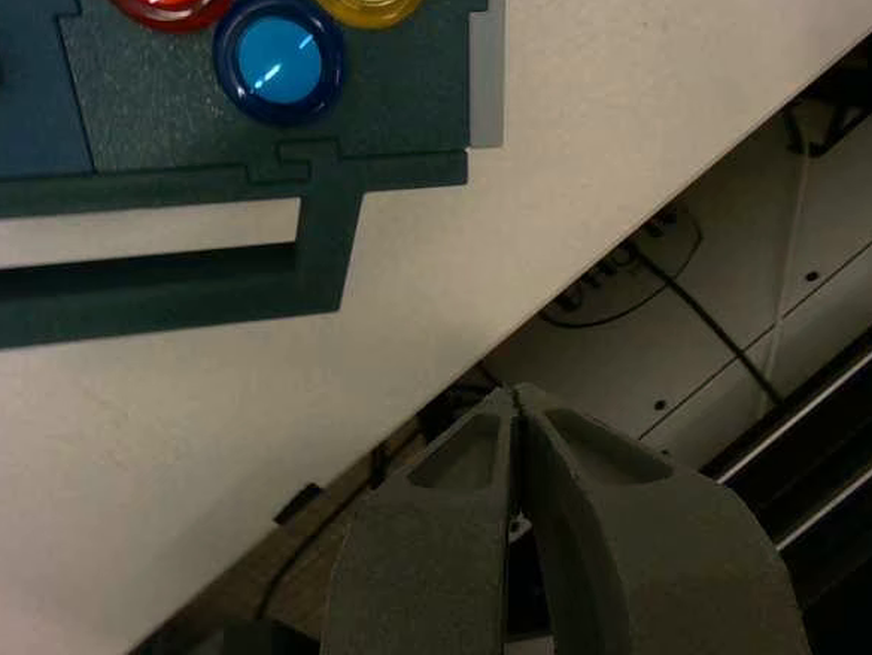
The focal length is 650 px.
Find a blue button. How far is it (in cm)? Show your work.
Location: (277, 54)
Edge pixels: (279, 18), (279, 102)
Size in the image = 102 - 18 = 84 px
Real size: about 2.0 cm
Depth = focal length * real size / size in the image = 650 * 2.0 / 84 = 15.5 cm
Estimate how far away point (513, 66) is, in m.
0.27
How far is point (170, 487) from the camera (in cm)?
31.2
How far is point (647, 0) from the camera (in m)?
0.27
